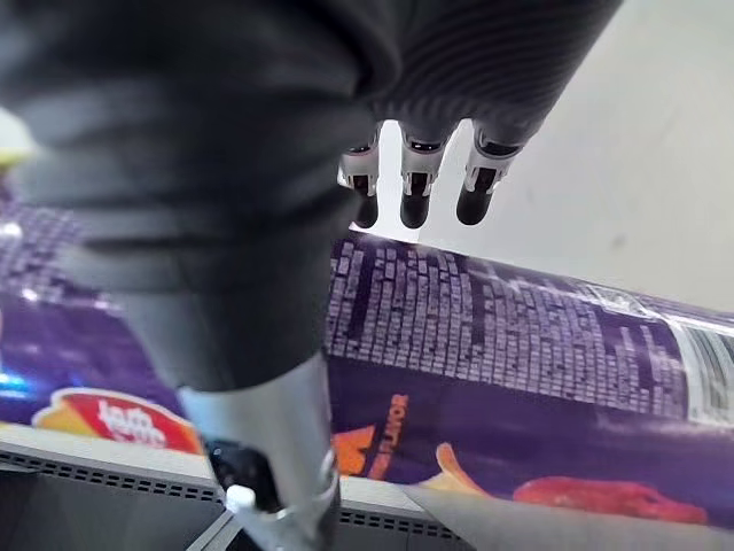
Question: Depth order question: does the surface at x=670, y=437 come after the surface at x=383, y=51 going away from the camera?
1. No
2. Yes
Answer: 2

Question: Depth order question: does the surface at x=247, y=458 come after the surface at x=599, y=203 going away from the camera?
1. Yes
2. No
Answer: 2

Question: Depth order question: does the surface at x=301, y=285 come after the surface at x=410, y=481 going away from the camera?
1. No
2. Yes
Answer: 1

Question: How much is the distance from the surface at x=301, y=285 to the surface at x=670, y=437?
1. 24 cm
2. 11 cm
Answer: 2

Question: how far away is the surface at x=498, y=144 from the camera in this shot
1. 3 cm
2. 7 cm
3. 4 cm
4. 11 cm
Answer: 4

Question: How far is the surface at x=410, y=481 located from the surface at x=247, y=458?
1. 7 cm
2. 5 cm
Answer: 2

